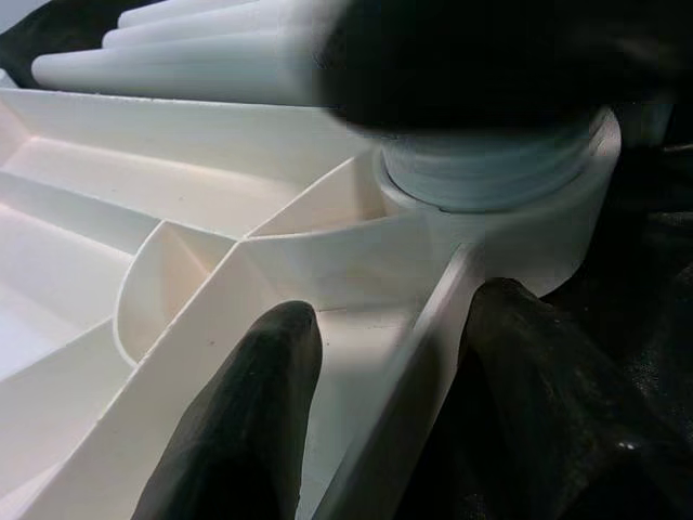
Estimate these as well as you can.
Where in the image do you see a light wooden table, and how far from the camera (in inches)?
I can't tell, because I don't see any light wooden table.

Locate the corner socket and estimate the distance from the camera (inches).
(507,204), 4 inches

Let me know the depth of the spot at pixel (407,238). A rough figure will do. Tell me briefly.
Roughly 4 inches from the viewpoint.

